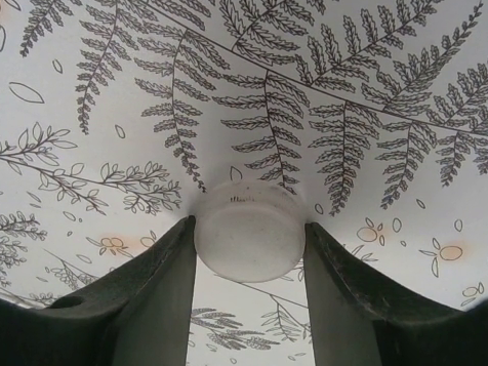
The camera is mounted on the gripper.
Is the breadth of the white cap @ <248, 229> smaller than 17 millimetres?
no
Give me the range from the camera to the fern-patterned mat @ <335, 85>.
The fern-patterned mat @ <335, 85> sits about 116 millimetres away.
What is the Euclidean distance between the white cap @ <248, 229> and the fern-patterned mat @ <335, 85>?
Just about 54 millimetres.
